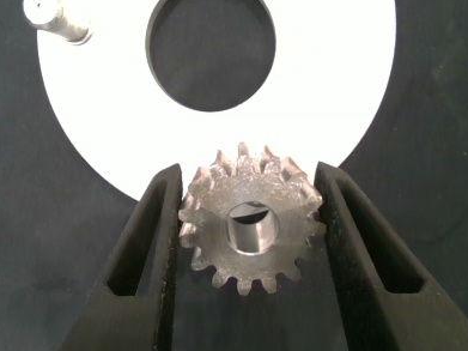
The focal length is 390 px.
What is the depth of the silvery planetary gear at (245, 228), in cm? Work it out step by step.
Physical size ≈ 4.0 cm
Edge pixels: (215, 285), (283, 159)
Size in the image = √((283 - 215)² + (285 - 159)²) = 143 px
Distance from the camera = focal length · physical size / size in the image = 390 · 4.0 / 143 = 10.9 cm
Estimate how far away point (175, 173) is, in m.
0.117
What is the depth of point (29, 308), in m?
0.186
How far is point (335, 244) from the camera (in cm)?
10.1
